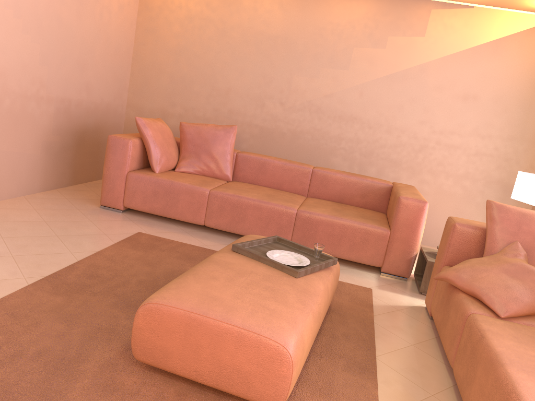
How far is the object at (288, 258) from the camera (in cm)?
250.3
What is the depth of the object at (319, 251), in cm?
259.8
